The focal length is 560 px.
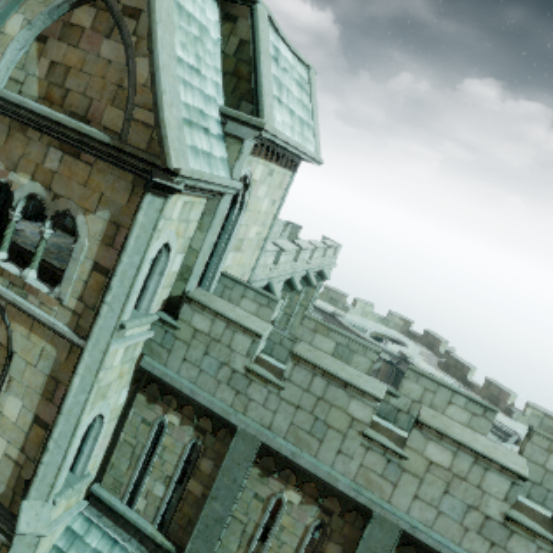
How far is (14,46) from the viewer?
11428 mm

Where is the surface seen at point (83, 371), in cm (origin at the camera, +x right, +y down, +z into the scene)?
(-408, 194, 1166)

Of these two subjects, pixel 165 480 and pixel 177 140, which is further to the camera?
pixel 165 480

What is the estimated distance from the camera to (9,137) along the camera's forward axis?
1197 centimetres

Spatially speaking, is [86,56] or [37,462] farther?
[37,462]

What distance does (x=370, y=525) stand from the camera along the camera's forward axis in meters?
12.7

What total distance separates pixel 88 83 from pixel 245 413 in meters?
8.20

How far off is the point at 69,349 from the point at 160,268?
2700 mm

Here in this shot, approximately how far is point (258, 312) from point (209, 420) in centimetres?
387

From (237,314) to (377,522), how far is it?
16.6 feet

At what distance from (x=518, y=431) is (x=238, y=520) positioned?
102 ft

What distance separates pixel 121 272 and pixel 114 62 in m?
4.47

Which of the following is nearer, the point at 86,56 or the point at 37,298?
the point at 86,56

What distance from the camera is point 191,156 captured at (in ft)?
36.8

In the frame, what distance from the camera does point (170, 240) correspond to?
12635 millimetres

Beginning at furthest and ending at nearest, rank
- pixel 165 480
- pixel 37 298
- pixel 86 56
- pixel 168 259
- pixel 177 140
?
pixel 165 480 → pixel 168 259 → pixel 37 298 → pixel 86 56 → pixel 177 140

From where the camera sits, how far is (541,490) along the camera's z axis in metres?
15.1

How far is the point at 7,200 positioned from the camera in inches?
579

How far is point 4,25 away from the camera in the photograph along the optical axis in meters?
11.5

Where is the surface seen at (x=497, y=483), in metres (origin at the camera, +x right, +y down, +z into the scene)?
(4.06, 3.78, 12.03)

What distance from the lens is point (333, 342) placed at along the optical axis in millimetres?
16166

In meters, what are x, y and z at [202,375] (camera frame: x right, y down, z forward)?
(-1.83, 2.24, 13.55)

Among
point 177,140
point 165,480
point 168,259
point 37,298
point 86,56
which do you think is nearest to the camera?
point 177,140
